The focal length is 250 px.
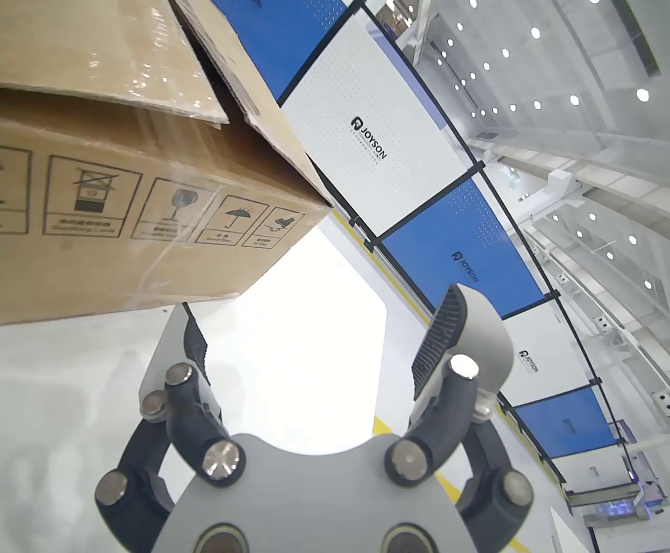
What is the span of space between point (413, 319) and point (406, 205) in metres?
1.111

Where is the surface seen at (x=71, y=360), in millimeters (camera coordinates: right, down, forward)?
(-184, 57, 179)

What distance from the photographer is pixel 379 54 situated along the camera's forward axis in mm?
1818

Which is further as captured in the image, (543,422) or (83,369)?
(543,422)

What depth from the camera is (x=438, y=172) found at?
2.154m

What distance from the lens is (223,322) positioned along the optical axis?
0.282 m

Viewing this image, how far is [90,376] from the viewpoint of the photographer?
182mm

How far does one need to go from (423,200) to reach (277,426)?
7.981 ft

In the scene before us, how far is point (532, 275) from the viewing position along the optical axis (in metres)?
2.324

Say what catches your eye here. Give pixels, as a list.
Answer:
- box [130,209]

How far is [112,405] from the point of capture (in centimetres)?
18.3

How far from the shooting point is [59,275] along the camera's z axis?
0.150 metres

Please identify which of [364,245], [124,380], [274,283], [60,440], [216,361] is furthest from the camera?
[364,245]

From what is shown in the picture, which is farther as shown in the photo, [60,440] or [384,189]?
[384,189]

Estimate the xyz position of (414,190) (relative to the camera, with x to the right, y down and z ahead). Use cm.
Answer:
(82.9, -82.0, 228.5)

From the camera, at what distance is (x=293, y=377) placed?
313 mm

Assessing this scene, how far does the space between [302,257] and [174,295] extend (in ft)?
0.791

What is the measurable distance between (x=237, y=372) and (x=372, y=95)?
2.397 meters
